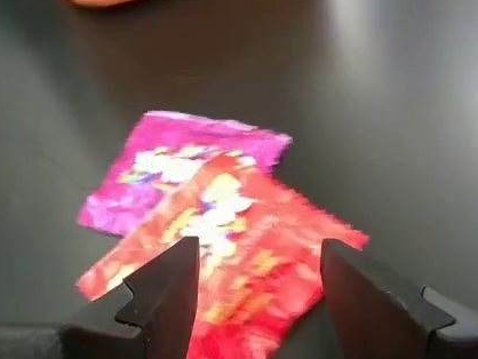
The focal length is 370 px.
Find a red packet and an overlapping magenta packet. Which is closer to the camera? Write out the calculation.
Red packet: pixel (260, 228), depth ≈ 14.5 cm
Overlapping magenta packet: pixel (175, 138), depth ≈ 18.9 cm
Comparison: 14.5 < 18.9
Closer to the camera: red packet
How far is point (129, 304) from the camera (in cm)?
6.5
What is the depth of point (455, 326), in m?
0.059
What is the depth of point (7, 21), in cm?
29.3
